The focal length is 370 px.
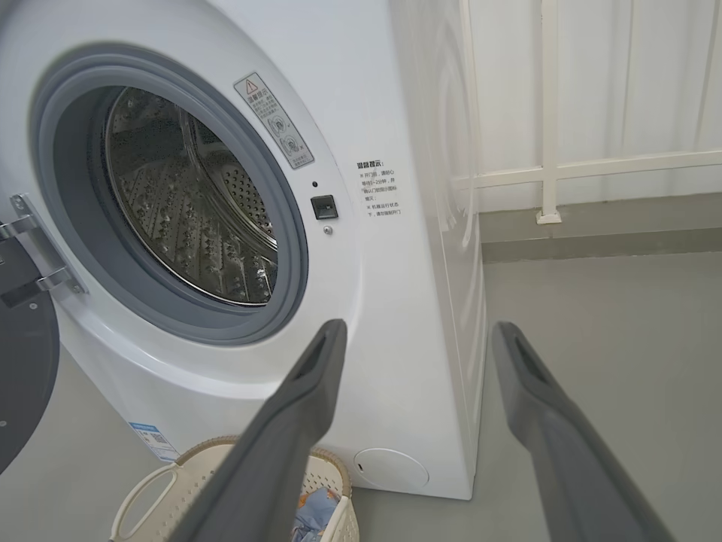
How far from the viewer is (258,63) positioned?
28.9 cm

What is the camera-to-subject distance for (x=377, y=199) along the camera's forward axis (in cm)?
29.7

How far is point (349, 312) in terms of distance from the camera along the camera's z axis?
0.392 meters

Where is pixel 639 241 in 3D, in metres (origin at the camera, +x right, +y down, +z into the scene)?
(0.770, -0.082, 0.931)

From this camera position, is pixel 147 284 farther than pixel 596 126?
No

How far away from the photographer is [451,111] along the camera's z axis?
1.373 feet

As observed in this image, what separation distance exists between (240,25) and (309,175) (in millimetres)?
116

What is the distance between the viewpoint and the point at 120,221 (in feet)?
1.698

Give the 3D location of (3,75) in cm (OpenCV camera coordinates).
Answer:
(-34.8, -19.0, 37.9)

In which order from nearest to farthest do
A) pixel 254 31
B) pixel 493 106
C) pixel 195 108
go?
1. pixel 254 31
2. pixel 195 108
3. pixel 493 106

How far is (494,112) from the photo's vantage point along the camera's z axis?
1021 millimetres

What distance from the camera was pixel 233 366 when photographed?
0.512 metres

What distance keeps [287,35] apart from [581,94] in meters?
1.017

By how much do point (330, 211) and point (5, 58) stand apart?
34.4cm

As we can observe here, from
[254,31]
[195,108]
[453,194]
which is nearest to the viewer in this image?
[254,31]

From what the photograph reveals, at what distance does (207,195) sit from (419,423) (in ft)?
1.906

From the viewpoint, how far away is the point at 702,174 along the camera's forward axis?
954 mm

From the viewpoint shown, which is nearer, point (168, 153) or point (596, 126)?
point (168, 153)

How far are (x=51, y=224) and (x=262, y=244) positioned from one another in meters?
0.341

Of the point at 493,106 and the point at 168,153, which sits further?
the point at 493,106

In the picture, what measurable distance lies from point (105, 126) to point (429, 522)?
0.649m

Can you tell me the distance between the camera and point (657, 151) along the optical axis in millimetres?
933

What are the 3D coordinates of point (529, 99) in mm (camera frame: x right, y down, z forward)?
(466, -478, 973)
